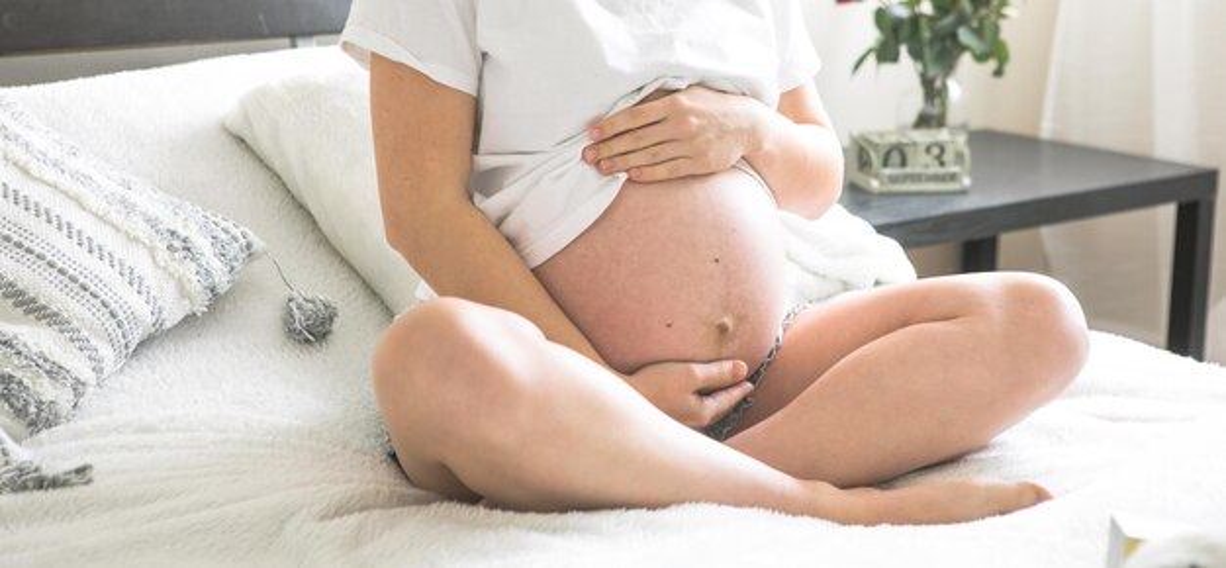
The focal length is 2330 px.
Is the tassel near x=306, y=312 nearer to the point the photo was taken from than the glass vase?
yes
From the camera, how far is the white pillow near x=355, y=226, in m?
Approximately 2.3m.
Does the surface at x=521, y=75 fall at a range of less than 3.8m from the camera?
yes
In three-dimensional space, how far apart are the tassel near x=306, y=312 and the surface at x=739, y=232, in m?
Best guess: 0.5m.
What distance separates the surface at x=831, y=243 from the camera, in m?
Looks like 2.4m.
